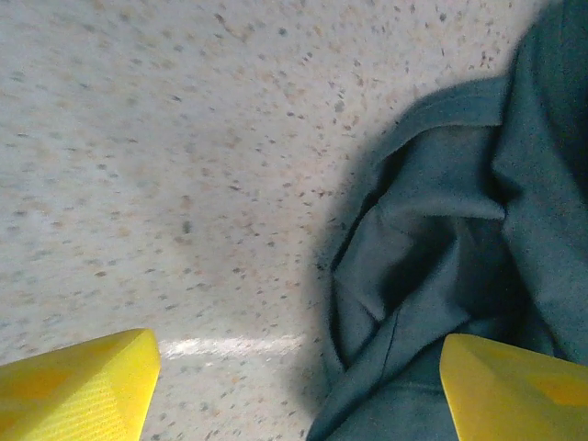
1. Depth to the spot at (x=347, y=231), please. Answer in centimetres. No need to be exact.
~17 centimetres
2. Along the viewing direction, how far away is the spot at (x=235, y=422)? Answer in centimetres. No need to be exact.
~18 centimetres
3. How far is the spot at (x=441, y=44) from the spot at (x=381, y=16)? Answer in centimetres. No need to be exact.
~3 centimetres
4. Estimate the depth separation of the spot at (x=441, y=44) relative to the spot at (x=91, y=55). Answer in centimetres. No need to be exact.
~3 centimetres
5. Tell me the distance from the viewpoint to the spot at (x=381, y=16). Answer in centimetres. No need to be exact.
~15 centimetres
